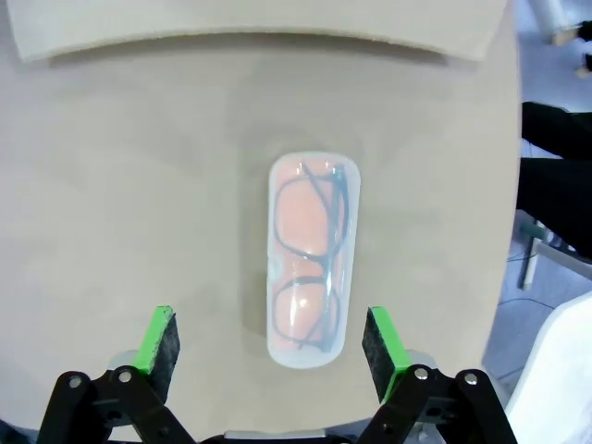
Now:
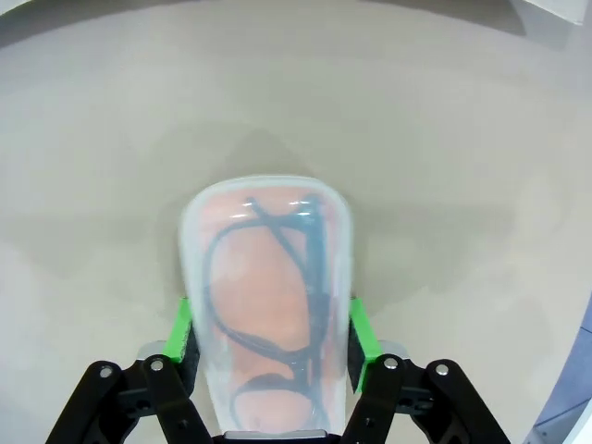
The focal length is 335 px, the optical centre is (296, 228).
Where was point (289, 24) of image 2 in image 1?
[309, 69]
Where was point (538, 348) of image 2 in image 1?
[477, 275]
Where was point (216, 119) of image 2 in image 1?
[268, 124]
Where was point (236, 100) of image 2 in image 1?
[279, 113]
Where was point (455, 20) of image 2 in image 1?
[404, 63]
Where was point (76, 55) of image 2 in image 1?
[168, 76]
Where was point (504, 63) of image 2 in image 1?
[434, 86]
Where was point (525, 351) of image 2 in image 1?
[467, 276]
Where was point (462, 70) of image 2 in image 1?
[408, 93]
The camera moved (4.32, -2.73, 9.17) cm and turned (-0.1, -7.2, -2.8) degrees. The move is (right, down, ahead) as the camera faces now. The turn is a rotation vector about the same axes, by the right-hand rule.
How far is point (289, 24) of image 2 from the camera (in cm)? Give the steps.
Same point in image 1: (309, 69)
Lens distortion: too large to triangulate
Depth by eye ~ 11.5 cm
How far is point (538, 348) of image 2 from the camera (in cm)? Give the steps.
Same point in image 1: (477, 275)
Lens distortion: too large to triangulate
Depth by eye ~ 17.6 cm
